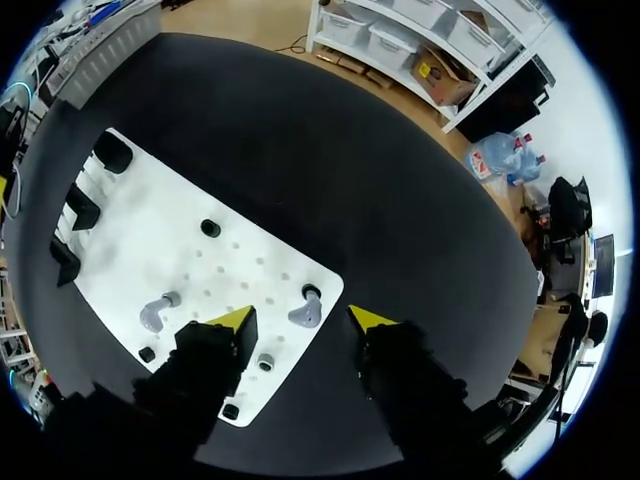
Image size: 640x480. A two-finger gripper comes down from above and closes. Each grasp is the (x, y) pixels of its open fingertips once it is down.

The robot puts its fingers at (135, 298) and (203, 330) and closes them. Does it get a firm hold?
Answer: Yes

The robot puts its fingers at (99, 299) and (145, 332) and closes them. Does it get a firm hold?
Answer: No

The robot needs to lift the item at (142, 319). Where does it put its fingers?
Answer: [[147, 300], [187, 315]]

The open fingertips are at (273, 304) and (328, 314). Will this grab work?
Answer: Yes

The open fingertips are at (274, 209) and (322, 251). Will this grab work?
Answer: No

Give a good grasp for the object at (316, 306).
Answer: [[283, 285], [329, 318]]

